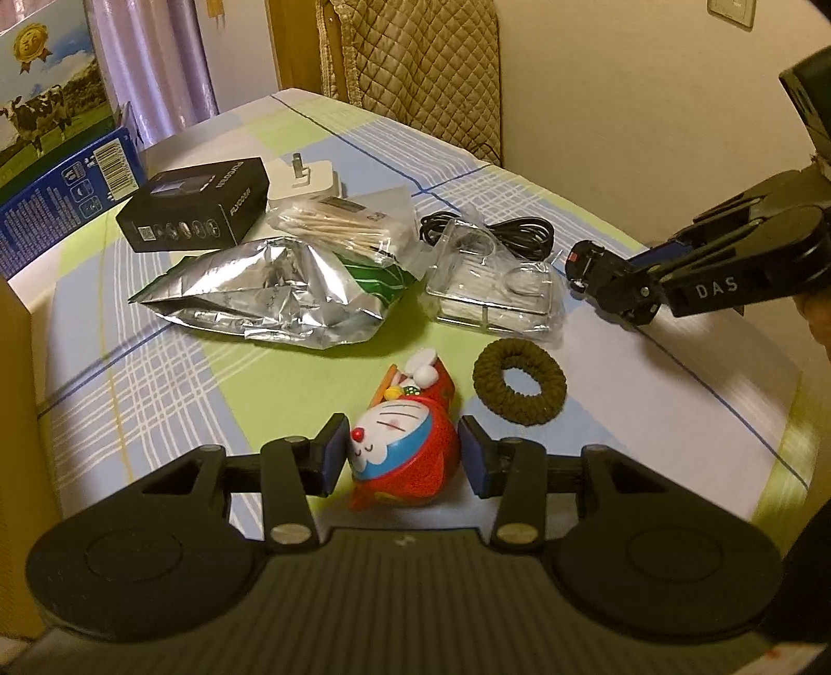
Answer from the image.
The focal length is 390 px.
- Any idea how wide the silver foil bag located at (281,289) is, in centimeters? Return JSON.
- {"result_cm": 6.1}
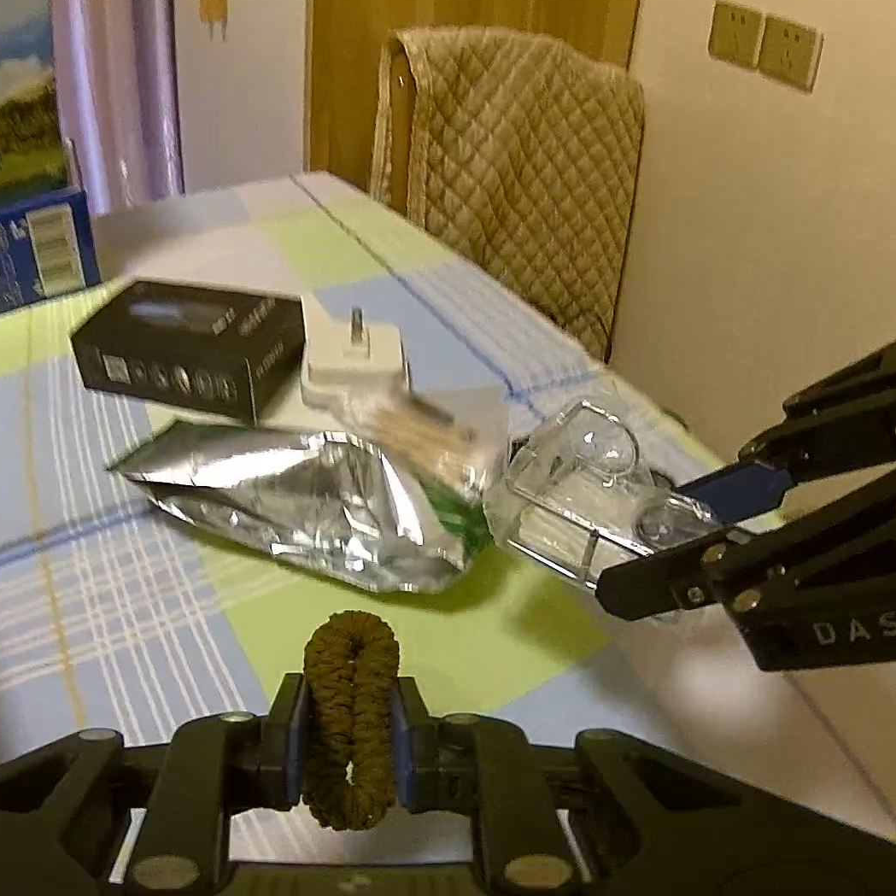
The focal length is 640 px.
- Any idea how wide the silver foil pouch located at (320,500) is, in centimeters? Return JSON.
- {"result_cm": 6.2}
